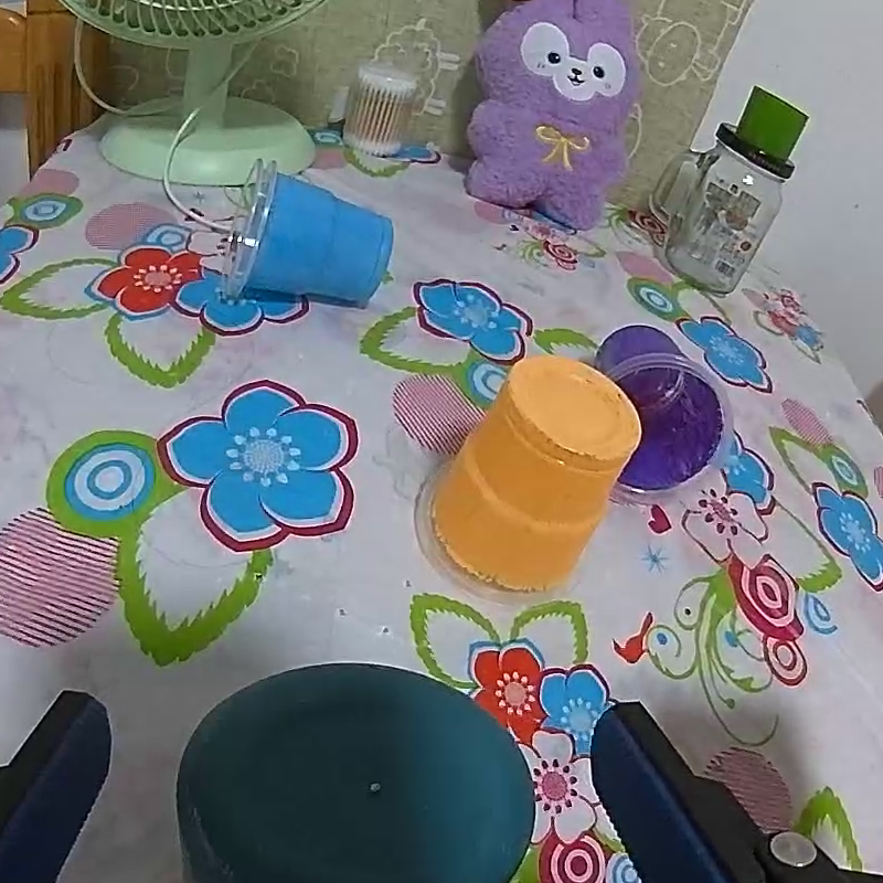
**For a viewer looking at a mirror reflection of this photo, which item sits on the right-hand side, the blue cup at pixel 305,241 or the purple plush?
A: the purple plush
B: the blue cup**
B

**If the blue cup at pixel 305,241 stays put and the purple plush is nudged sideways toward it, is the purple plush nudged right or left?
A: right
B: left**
B

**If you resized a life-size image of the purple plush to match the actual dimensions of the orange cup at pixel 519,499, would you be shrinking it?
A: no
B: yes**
B

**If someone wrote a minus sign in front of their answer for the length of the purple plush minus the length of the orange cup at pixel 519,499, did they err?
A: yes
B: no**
A

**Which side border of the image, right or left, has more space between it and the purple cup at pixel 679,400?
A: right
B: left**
B

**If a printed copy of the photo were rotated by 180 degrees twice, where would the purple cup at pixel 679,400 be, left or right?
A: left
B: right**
B

